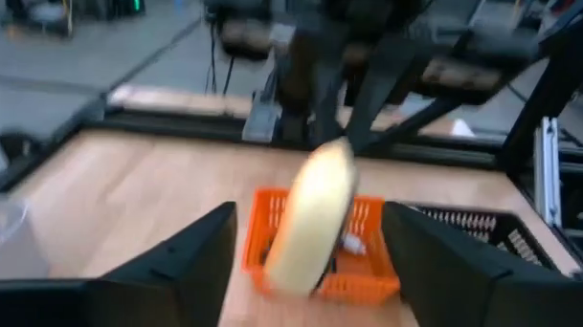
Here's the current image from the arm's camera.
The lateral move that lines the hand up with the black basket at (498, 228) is 24.7 cm right.
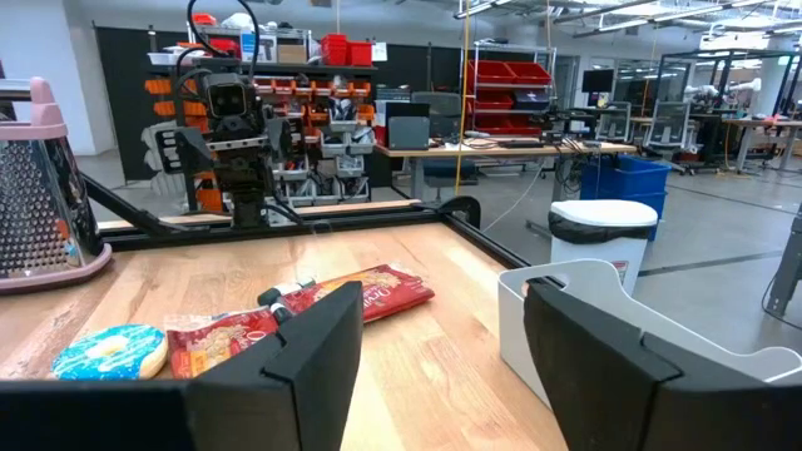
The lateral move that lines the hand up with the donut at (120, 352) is 25.5 cm left.
